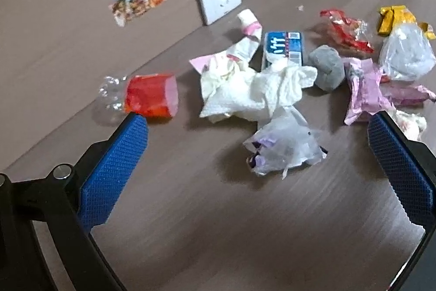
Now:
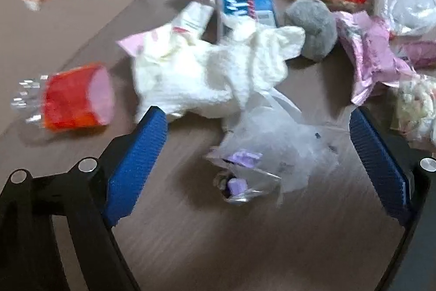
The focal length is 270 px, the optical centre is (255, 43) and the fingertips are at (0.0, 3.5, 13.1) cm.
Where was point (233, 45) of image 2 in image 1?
[270, 74]
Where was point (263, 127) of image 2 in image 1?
[280, 126]
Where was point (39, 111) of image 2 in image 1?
[121, 101]
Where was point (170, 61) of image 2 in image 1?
[227, 79]
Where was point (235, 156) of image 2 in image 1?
[261, 140]
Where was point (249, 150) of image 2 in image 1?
[269, 137]
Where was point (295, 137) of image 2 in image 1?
[297, 133]
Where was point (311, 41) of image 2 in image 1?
[324, 77]
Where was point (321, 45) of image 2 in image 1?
[330, 81]
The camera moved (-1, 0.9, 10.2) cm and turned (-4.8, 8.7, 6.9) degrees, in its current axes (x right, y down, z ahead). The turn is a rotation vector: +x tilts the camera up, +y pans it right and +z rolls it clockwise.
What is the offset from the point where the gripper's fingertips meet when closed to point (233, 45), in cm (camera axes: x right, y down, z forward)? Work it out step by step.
Same point in image 1: (270, 74)
Lens distortion: small
Without the rotation = (270, 74) rotated by (4.8, -8.7, -6.9) degrees = (231, 52)
Disparity in y = 52 − 45 = 7 px, too small to triangulate
Estimated depth ≈ 18.5 cm
Right of the camera = (x − centre x) × depth ÷ focal length = (233 − 255) × 18.5 ÷ 270 = -1.5 cm
Down from the camera = (y − centre y) × depth ÷ focal length = (45 − 43) × 18.5 ÷ 270 = 0.1 cm
Offset = (right, down, depth) − fingertips = (-1.5, 0.1, 18.5) − (0.0, 3.5, 13.1) = (-1.5, -3.4, 5.4) cm
Between the fingers? no
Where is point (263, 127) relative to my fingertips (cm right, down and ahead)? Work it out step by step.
Same point in image 1: (280, 126)
Lens distortion: too large to triangulate
Estimated depth ≈ 14.2 cm
Right of the camera ≈ 0.5 cm
Down from the camera ≈ 4.6 cm
Offset = (right, down, depth) − fingertips = (0.5, 4.6, 14.2) − (0.0, 3.5, 13.1) = (0.5, 1.1, 1.1) cm
Between the fingers? maybe
